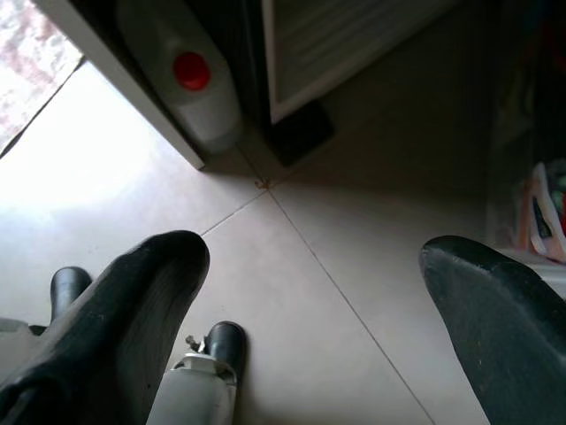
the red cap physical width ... 0.037 m
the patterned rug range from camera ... 0.643 m
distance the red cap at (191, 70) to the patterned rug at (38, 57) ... 0.444 m
